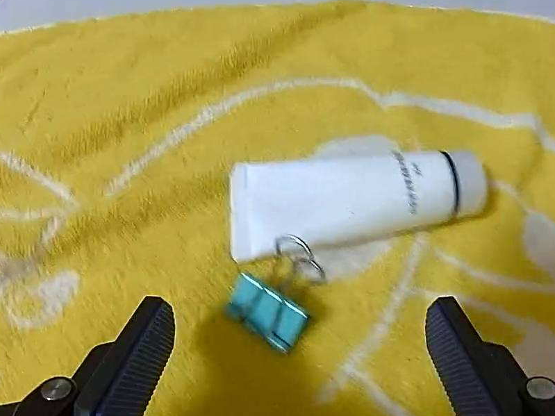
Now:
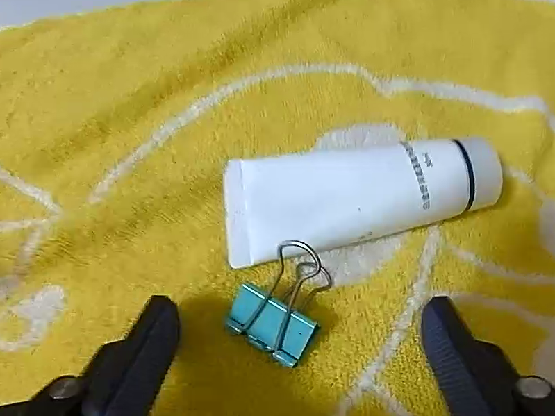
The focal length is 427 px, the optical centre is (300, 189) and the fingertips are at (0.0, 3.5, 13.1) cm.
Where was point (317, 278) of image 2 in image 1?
[311, 273]
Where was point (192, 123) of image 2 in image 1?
[202, 127]
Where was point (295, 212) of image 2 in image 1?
[294, 212]
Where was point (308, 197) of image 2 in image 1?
[306, 200]
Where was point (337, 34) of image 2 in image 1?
[340, 49]
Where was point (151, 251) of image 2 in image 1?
[160, 242]
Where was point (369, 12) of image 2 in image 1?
[372, 28]
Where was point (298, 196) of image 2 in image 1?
[296, 198]
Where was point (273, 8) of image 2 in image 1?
[281, 22]
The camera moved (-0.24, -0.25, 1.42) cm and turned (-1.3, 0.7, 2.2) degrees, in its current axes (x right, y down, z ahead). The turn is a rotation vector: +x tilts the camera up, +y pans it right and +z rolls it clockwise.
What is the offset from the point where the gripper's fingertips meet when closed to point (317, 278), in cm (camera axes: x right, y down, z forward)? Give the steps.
Match in image 1: (311, 273)
Lens distortion: small
With the camera's turn undone = (311, 273) rotated by (1.3, -0.7, -2.2) degrees = (309, 263)
Shift in y = 263 - 278 = -15 px
Pixels from centre = 263 - 189 = 74 px
Depth = (focal length * move down - pixels from centre * move ahead) / shift = (427 * (-0.25) - 74 * 1.42) / (-15) = (-106.75 - 105.08) / (-15) = -211.83 / (-15) = 14.1 cm
Right of the camera = (x - centre x) * depth / focal length = (317 - 300) * 14.1 / 427 = 0.6 cm
Down from the camera = (y - centre y) * depth / focal length = (278 - 189) * 14.1 / 427 = 2.9 cm
From the fingertips = (right, down, depth) - fingertips = (0.6, 2.9, 14.1) - (0.0, 3.5, 13.1) = (0.6, -0.6, 1.0) cm
If I closed now, would that point be between the fingertips? maybe
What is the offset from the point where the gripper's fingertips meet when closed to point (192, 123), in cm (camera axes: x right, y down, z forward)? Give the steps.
Match in image 1: (202, 127)
Lens distortion: small
With the camera's turn undone = (202, 127) rotated by (1.3, -0.7, -2.2) degrees = (194, 121)
Shift in x = 194 - 192 = 2 px, too small to triangulate
Estimated depth ≈ 17.9 cm
Right of the camera ≈ -4.7 cm
Down from the camera ≈ -2.9 cm
From the fingertips = (right, down, depth) - fingertips = (-4.7, -2.9, 17.9) - (0.0, 3.5, 13.1) = (-4.7, -6.4, 4.8) cm
If I closed now, would that point be between the fingertips? no
